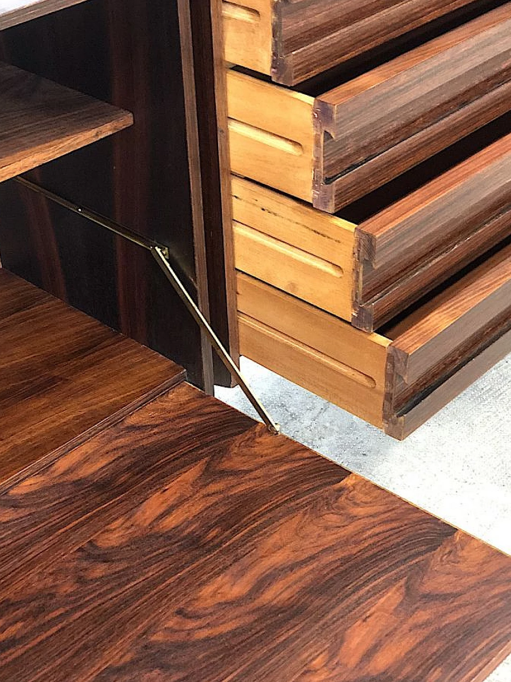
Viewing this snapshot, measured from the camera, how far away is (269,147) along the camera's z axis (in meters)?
1.02

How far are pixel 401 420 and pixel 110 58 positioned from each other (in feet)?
1.62

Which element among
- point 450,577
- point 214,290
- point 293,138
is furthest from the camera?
point 214,290

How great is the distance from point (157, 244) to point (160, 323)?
11 cm

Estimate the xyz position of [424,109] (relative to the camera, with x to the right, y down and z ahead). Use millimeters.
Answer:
(181, -247, 1068)

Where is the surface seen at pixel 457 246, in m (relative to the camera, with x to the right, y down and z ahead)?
(0.23, -0.11, 1.16)

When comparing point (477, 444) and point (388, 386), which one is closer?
point (388, 386)

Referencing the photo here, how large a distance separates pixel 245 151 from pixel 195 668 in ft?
1.76

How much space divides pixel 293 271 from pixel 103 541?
38 centimetres

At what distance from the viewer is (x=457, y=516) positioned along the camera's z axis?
3.94 ft

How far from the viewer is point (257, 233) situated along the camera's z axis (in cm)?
112

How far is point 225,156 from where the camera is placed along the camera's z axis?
41.9 inches

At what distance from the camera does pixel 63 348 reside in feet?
3.74

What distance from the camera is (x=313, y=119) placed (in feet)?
3.15

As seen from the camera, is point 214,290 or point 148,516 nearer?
point 148,516

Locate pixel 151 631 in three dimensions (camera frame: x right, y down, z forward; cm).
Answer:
(-8, 23, 80)

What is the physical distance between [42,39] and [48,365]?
35 cm

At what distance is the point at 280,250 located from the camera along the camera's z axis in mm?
1102

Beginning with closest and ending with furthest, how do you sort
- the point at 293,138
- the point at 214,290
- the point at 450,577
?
the point at 450,577 < the point at 293,138 < the point at 214,290

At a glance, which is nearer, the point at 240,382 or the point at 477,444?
the point at 240,382

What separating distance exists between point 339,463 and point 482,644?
1.67ft

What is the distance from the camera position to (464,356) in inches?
46.6

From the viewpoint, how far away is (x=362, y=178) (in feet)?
3.40
